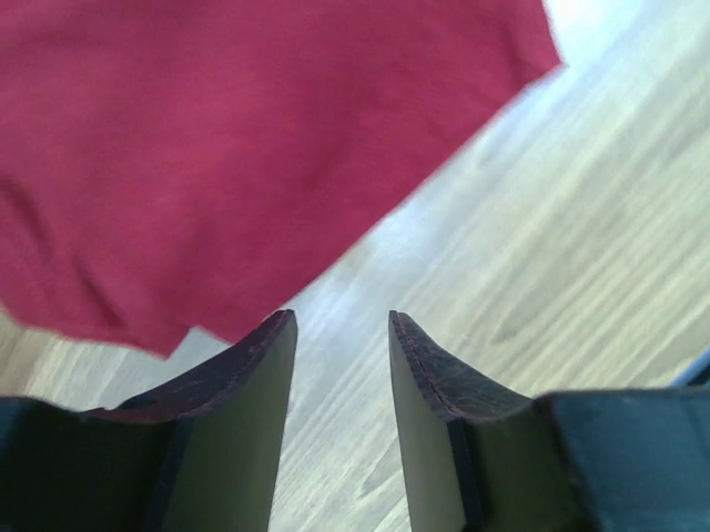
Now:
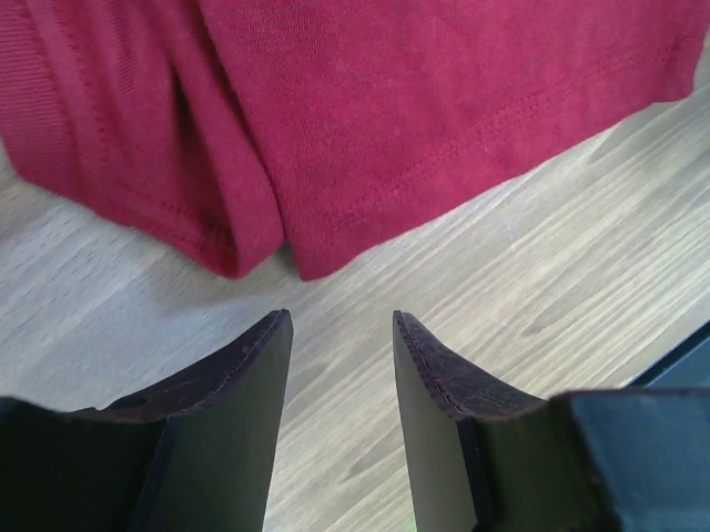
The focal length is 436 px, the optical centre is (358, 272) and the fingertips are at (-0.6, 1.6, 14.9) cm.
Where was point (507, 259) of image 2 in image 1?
[433, 279]
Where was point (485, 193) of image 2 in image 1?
[371, 232]
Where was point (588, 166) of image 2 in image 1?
[481, 170]
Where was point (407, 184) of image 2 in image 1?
[278, 253]
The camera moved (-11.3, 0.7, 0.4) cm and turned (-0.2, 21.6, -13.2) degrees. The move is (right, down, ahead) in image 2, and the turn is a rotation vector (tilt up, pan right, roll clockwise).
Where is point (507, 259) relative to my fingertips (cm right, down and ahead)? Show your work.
Same point in image 1: (433, 279)
Lens distortion: small
Corrected for the turn = (433, 279) rotated by (0.2, -21.6, 13.2) degrees = (265, 275)
Parallax in x = 265 - 507 = -242 px
Pixels from centre = 265 - 358 = -93 px
Depth = (focal length * move right - pixels from centre * move ahead) / parallax = (436 * (-11.3) - (-93) * 0.4) / (-242) = (-4926.8 - (-37.2)) / (-242) = -4889.6 / (-242) = 20.2 cm
Right of the camera = (x - centre x) * depth / focal length = (507 - 358) * 20.2 / 436 = 6.9 cm
Down from the camera = (y - centre y) * depth / focal length = (259 - 272) * 20.2 / 436 = -0.6 cm
From the fingertips = (right, down, depth) - fingertips = (6.9, -0.6, 20.2) - (-0.6, 1.6, 14.9) = (7.5, -2.2, 5.3) cm
Between the fingers? no
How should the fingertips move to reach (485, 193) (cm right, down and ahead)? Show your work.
Same point in image 1: (371, 232)
Lens distortion: small
Corrected for the turn = (371, 232) rotated by (0.2, -21.6, 13.2) degrees = (212, 213)
Parallax in x = 212 - 485 = -273 px
Pixels from centre = 212 - 358 = -146 px
Depth = (focal length * move right - pixels from centre * move ahead) / parallax = (436 * (-11.3) - (-146) * 0.4) / (-273) = (-4926.8 - (-58.4)) / (-273) = -4868.4 / (-273) = 17.8 cm
Right of the camera = (x - centre x) * depth / focal length = (485 - 358) * 17.8 / 436 = 5.2 cm
Down from the camera = (y - centre y) * depth / focal length = (193 - 272) * 17.8 / 436 = -3.2 cm
From the fingertips = (right, down, depth) - fingertips = (5.2, -3.2, 17.8) - (-0.6, 1.6, 14.9) = (5.8, -4.8, 2.9) cm
Between the fingers? no
